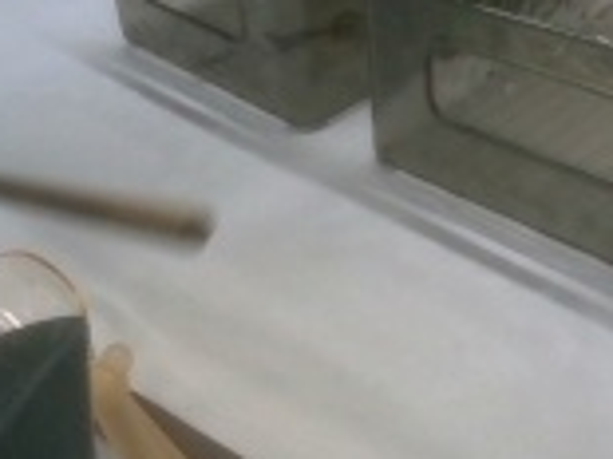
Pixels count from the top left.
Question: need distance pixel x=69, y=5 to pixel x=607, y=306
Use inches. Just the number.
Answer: 14.6

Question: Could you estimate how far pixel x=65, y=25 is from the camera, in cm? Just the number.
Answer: 49.3

